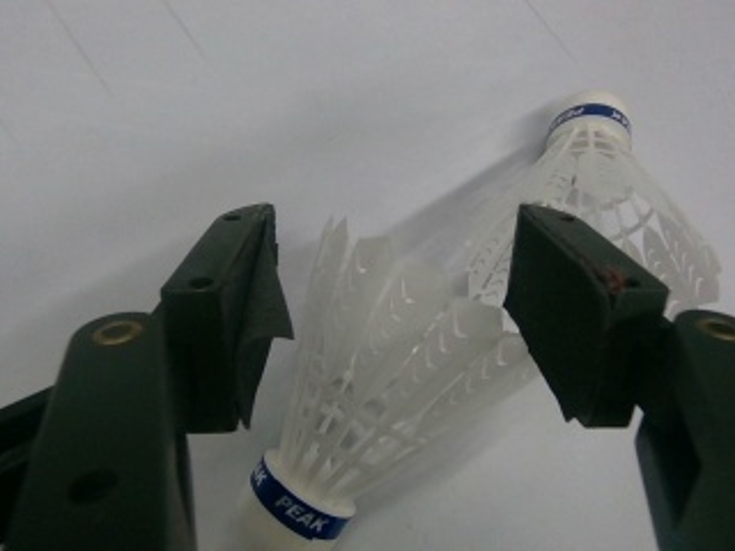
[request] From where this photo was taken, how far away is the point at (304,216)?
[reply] 15 centimetres.
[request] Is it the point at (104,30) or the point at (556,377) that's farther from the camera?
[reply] The point at (104,30).
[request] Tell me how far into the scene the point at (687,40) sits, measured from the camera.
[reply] 21 centimetres.
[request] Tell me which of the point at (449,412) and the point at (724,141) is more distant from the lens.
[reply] The point at (724,141).
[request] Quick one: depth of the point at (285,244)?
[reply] 15 centimetres.
